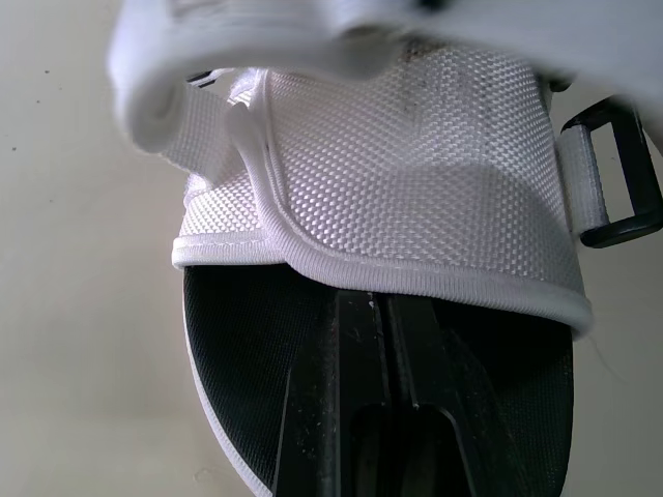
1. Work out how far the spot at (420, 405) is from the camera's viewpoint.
5.7 cm or so.
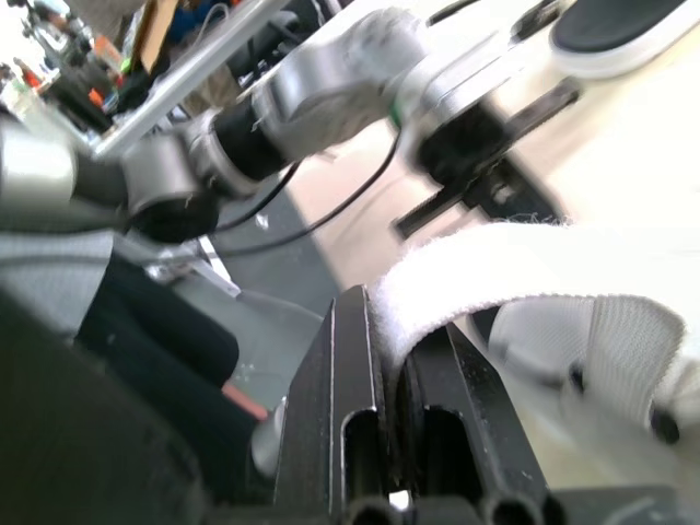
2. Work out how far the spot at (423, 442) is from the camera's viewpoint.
6.3 cm or so.
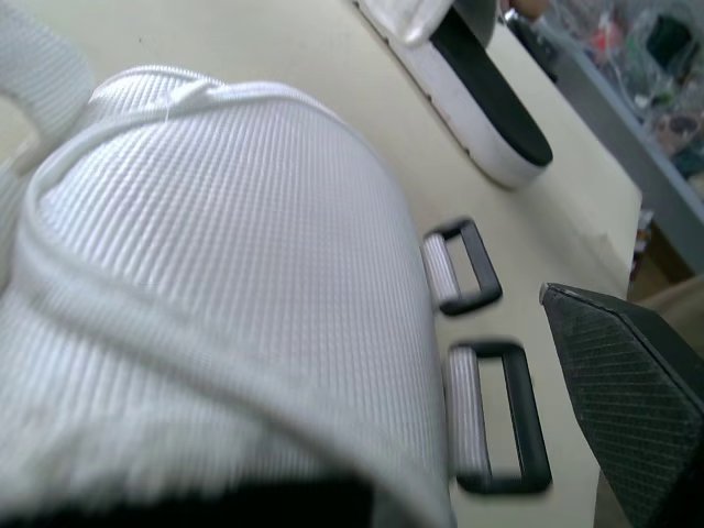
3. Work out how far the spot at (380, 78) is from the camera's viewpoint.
27.7 cm or so.
